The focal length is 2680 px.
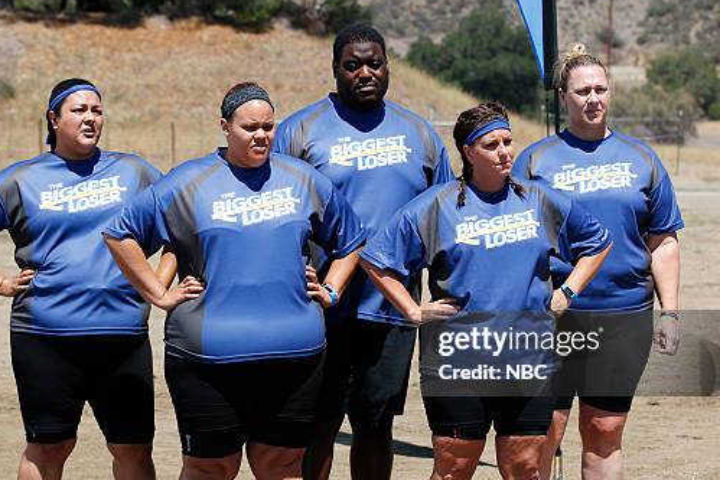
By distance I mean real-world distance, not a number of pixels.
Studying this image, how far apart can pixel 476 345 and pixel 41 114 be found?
63.2 metres

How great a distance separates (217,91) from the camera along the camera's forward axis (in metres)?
79.0

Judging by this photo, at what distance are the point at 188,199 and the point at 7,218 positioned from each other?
1.45 metres

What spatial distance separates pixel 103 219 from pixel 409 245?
1342mm

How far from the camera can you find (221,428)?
9.53m

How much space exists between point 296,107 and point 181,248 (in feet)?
222

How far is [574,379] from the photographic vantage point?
1123 cm

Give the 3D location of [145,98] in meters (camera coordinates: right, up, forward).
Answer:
(-6.18, 4.06, 76.97)

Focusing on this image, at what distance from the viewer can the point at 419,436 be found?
17061 mm

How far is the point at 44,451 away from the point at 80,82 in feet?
4.87

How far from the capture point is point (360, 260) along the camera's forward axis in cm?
1002

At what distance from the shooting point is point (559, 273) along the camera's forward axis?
414 inches

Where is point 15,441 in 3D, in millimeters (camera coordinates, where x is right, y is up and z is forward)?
(-2117, -1240, 16426)

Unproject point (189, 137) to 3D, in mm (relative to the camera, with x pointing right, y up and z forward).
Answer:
(-4317, 2597, 67895)

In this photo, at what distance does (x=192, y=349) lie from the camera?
372 inches

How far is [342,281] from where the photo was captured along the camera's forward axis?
1001 centimetres

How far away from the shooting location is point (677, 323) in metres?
11.1

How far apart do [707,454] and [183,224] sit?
22.8 ft
